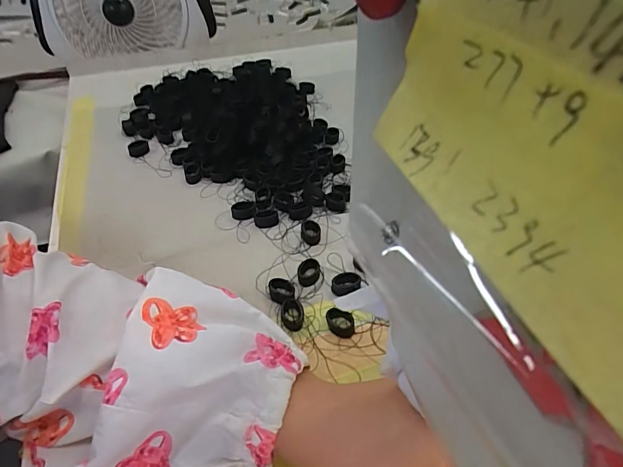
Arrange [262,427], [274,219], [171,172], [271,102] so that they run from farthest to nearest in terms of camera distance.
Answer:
[271,102] > [171,172] > [274,219] > [262,427]

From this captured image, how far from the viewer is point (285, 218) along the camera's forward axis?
370mm

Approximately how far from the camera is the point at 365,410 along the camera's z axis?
0.198m

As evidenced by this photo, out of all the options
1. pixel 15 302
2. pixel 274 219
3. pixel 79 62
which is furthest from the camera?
pixel 79 62

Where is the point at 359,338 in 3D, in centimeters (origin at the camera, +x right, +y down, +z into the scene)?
(3.2, 6.9, 28.3)

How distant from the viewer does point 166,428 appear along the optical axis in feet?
0.655

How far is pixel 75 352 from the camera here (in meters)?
0.213

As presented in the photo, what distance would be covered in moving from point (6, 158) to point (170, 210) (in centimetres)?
36.5

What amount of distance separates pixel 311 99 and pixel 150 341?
403 mm

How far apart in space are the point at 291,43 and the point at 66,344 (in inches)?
22.93

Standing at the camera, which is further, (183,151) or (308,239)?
(183,151)

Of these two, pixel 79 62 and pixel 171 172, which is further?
pixel 79 62

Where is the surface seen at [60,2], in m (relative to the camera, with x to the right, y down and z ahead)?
(-0.364, -0.336, 0.625)

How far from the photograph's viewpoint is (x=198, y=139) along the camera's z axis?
44.6 centimetres

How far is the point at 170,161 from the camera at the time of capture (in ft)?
1.407

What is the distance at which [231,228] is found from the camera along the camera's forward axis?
363 millimetres

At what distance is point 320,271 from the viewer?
1.046 ft

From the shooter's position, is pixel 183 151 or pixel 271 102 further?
pixel 271 102

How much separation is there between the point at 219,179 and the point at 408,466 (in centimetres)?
30.2

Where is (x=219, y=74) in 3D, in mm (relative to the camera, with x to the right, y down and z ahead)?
(-122, -211, 572)

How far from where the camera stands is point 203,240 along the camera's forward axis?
1.171 feet

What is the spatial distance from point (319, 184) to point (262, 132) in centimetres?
9.3

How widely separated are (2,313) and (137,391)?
0.292ft
